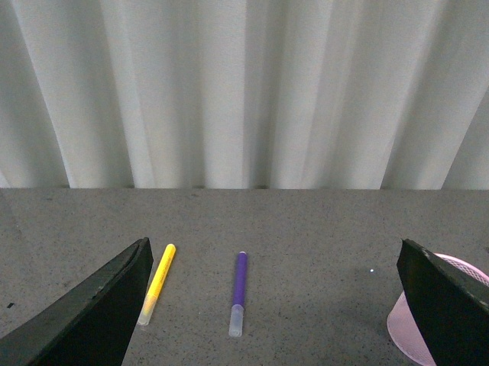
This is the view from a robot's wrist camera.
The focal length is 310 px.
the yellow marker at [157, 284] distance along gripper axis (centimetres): 21.2
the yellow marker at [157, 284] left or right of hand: left
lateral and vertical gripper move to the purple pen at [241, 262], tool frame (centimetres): 1.2 left, then 25.3 down
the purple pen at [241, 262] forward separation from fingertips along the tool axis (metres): 0.258
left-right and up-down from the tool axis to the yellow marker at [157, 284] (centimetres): 12.6 left, then 24.8 down
